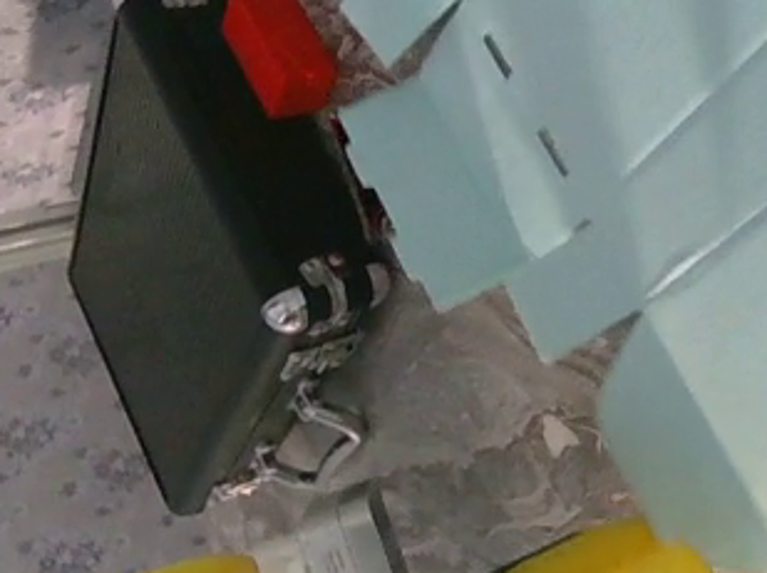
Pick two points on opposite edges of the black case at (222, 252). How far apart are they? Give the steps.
Physical size ≈ 23.1 cm
Endpoints: (117, 7), (292, 416)
Apparent size = sqrt((292 - 117)^2 + (416 - 7)^2) = 445 px
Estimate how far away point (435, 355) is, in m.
0.459
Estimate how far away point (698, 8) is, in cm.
29.4
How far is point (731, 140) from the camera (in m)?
0.297
